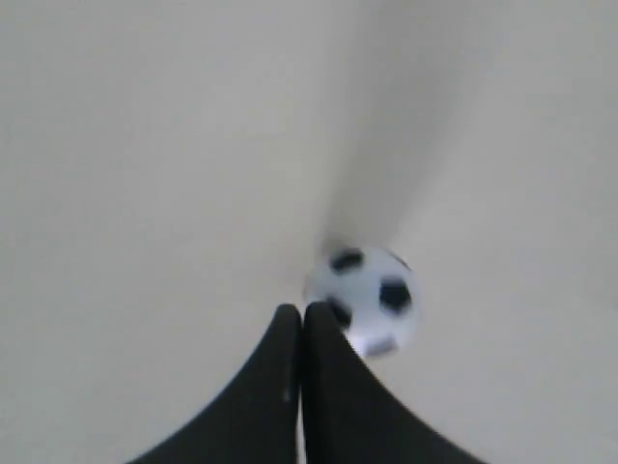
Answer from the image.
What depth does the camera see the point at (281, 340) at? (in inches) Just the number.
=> 3.8
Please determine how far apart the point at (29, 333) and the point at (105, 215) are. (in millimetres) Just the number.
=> 39
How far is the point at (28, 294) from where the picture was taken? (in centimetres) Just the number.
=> 13.2
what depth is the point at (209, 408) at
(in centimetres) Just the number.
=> 7.3
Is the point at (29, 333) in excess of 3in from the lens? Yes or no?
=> yes
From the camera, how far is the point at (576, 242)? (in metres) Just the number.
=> 0.210
